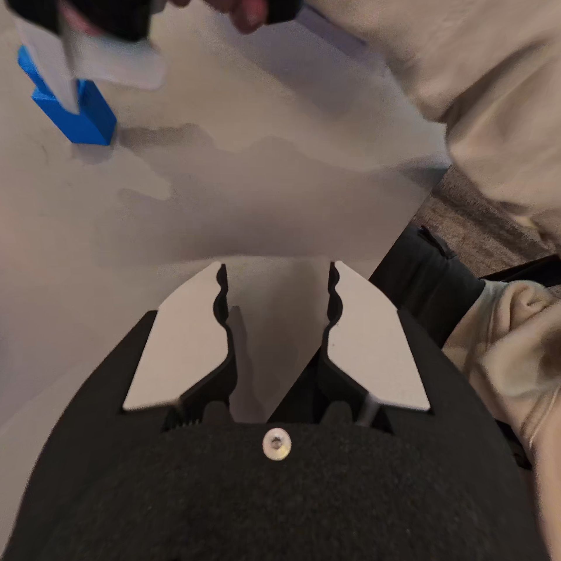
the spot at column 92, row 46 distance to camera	12 centimeters
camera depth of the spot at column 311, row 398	16 centimeters
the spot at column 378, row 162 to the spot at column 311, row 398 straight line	22 centimeters
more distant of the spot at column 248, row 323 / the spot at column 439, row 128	the spot at column 439, row 128
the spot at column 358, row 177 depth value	22 centimeters
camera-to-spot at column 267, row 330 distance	17 centimeters
